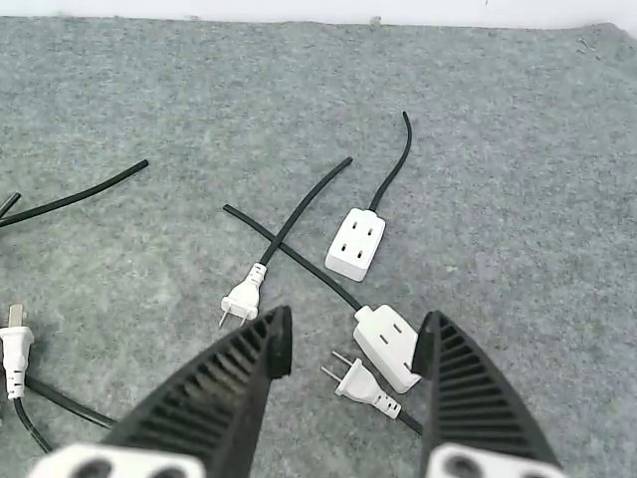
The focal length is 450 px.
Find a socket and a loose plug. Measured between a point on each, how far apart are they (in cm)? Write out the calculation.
Socket: pixel (356, 243), depth ~ 30.9 cm
Loose plug: pixel (242, 299), depth ~ 28.9 cm
Gap in the image plane ~ 8.3 cm
Depth gap = 30.9 - 28.9 = 2.0 cm
Straight-line distance = sqrt(gap in the image plane**2 + depth gap**2) = sqrt(8.3**2 + 2.0**2) = 8.5 cm
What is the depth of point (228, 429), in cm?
8.4
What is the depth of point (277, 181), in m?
0.36
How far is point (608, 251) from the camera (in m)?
0.36
